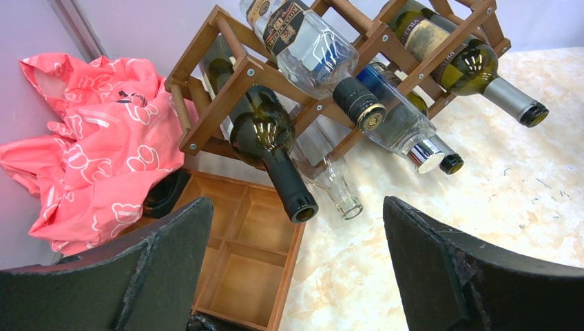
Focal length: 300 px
> Moving the wine rack at x=201, y=138 toward the black cap at x=359, y=103: is that a move to the left or to the right in this view?
Right.
> Relative to the black cap at x=359, y=103, how far left/right, up/down and forward/back is the wine bottle at x=465, y=74, using the camera's directions? I need it in cm.
17.1 centimeters to the right, then 7.0 centimeters up, then 14.2 centimeters forward.
> Which direction in the image, down or up, should the wine rack at x=201, y=138 be moved toward the wine bottle?
Up.
